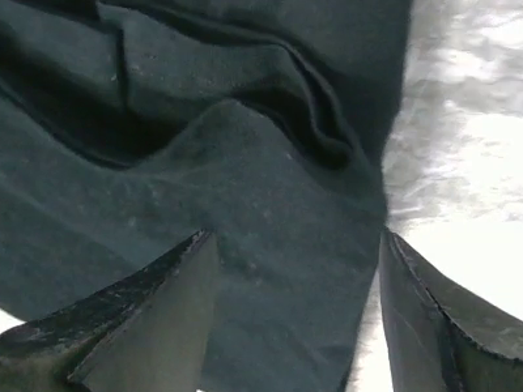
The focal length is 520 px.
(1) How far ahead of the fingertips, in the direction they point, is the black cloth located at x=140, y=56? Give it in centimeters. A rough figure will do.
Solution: 7 cm
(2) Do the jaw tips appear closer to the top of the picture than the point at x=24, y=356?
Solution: Yes
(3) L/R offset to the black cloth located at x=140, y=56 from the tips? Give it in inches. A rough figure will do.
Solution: Left by 2 in
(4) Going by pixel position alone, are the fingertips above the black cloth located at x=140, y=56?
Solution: No
